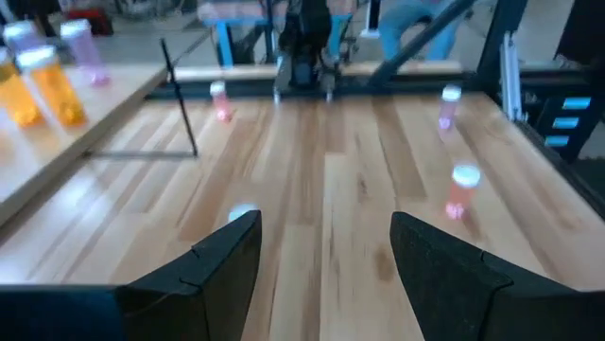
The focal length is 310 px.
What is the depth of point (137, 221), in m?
0.386
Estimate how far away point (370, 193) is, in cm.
40.2
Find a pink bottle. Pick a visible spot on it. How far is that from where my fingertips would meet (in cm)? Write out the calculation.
Where the fingertips would meet: pixel (332, 226), depth ≈ 11.0 cm
Pink bottle: pixel (452, 91), depth ≈ 48.3 cm
Forward = object depth − fingertip depth = 48.3 − 11.0 = 37.3 cm
Right of the fingertips ≈ 22.5 cm
Down from the fingertips ≈ -14.8 cm
Straight-line distance = √(forward² + right² + down²) = √(37.3² + 22.5² + (-14.8)²) = 46.0 cm
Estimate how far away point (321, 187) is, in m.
0.418
